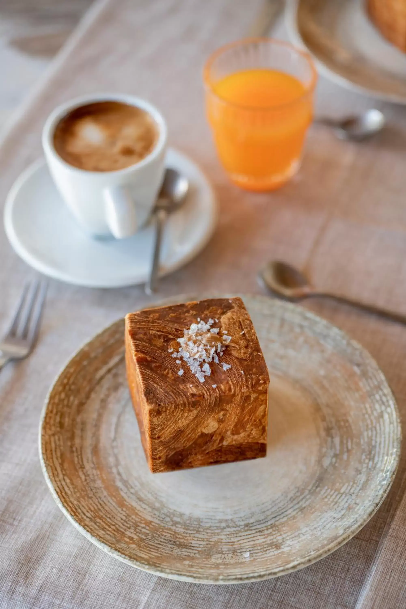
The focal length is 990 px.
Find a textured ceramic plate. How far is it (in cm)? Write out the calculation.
Location: (230, 496)
Opposite edges: (50, 484), (398, 435)
Apparent span = sqrt((398 - 50)^2 + (484 - 435)^2) = 351 px
Actual span: about 19.9 cm
Distance = focal length * actual span / apparent span = 990 * 19.9 / 351 = 56.1 cm
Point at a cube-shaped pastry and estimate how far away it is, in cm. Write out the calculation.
Location: (197, 383)
Opposite edges: (183, 304), (212, 463)
Apparent span = sqrt((212 - 183)^2 + (463 - 304)^2) = 162 px
Actual span: about 9.1 cm
Distance = focal length * actual span / apparent span = 990 * 9.1 / 162 = 55.6 cm
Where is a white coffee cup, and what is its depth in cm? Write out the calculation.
Location: (108, 187)
Opposite edges: (81, 97), (127, 236)
Apparent span = sqrt((127 - 81)^2 + (236 - 97)^2) = 146 px
Actual span: about 9.8 cm
Distance = focal length * actual span / apparent span = 990 * 9.8 / 146 = 66.5 cm
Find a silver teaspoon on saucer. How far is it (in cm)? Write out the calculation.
Location: (161, 216)
Opposite edges: (147, 293), (175, 170)
Apparent span = sqrt((175 - 147)^2 + (293 - 170)^2) = 126 px
Actual span: about 9.0 cm
Distance = focal length * actual span / apparent span = 990 * 9.0 / 126 = 70.7 cm
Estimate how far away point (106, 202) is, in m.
0.66
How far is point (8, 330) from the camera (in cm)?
65.0
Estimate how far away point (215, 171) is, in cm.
76.4
